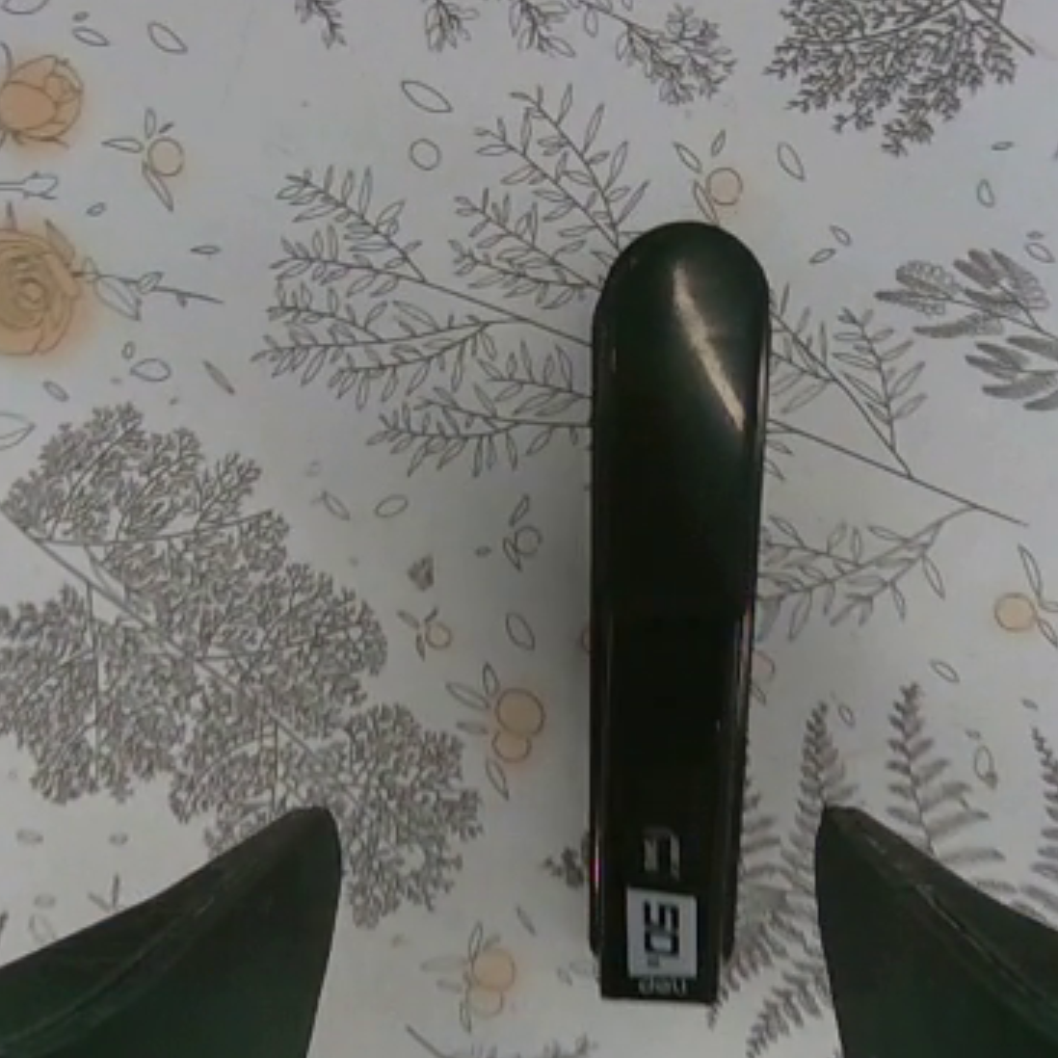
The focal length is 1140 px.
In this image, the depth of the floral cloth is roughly 25.1 cm.
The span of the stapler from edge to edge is 2.8 cm.
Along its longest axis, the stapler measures 14.2 cm.
